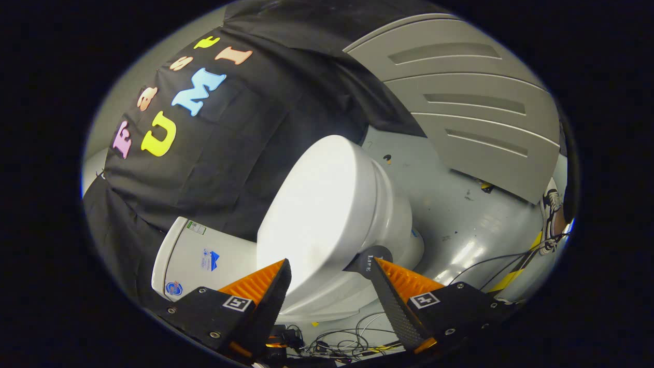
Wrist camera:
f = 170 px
Question: Give me the range from the camera to the black cloth wall @ <245, 127>. Use centimetres.
Answer: 94cm

Question: Relative to the camera, is pixel <193, 148> nearer than the glossy grey floor @ <463, 216>?
Answer: no

Question: If I drew a straight line from the glossy grey floor @ <463, 216> to pixel <243, 259>, how long would it be, in centimetres?
Answer: 80cm

